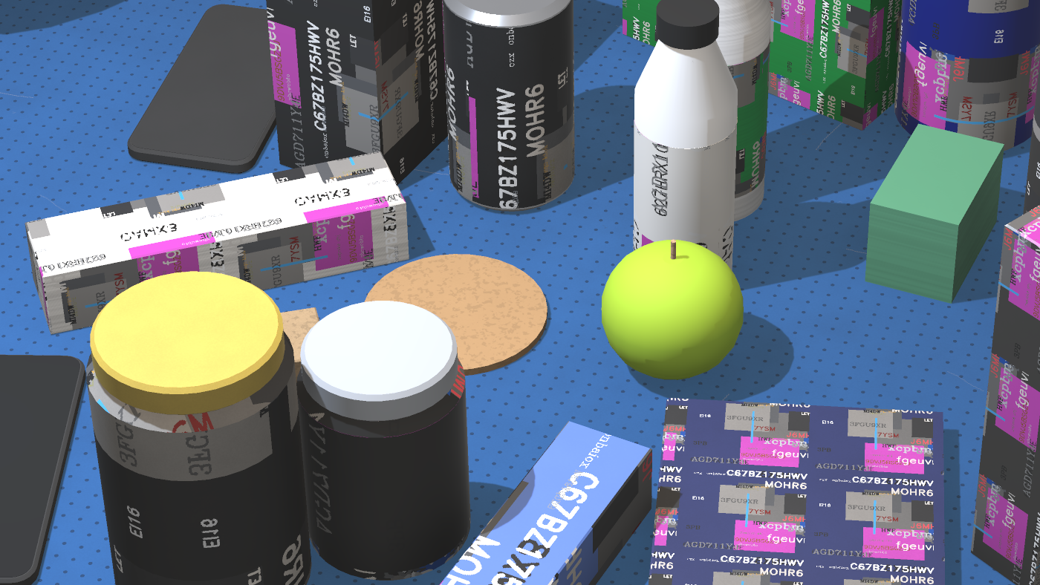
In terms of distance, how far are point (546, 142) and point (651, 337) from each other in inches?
6.41

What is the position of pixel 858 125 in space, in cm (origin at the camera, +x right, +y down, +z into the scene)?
(18.2, -9.0, 162.1)

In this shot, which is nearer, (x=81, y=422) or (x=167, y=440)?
(x=167, y=440)

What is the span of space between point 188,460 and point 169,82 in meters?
0.443

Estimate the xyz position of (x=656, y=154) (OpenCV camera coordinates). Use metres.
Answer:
(0.066, -0.067, 1.461)

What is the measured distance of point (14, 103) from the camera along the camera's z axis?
1657mm

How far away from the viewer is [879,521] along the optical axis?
1.365 meters

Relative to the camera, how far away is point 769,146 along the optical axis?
1.612 m

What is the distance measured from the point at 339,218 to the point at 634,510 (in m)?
0.242

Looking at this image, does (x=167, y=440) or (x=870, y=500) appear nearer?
(x=167, y=440)

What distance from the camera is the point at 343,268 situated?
1.530m

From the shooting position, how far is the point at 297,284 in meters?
1.527

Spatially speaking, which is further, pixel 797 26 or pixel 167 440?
pixel 797 26

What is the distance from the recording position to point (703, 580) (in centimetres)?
133.7

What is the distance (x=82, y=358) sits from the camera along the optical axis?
148.4 cm

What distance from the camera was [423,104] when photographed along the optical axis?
5.209 feet

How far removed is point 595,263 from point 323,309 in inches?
5.56
